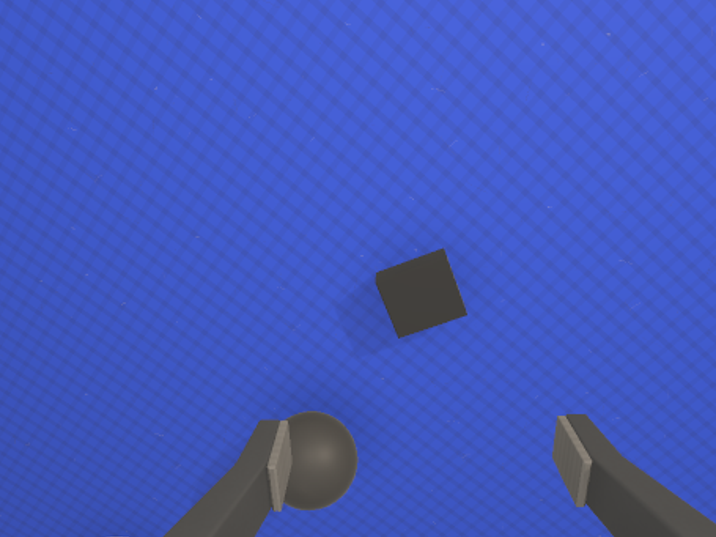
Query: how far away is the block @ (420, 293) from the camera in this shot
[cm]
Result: about 32.4 cm
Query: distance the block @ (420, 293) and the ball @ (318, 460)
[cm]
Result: about 12.6 cm
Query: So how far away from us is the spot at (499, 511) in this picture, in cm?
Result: about 39.5 cm
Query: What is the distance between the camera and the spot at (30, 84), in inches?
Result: about 13.0 in
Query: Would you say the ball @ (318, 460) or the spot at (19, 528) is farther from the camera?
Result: the spot at (19, 528)
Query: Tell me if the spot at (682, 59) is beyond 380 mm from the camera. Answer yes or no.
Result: no
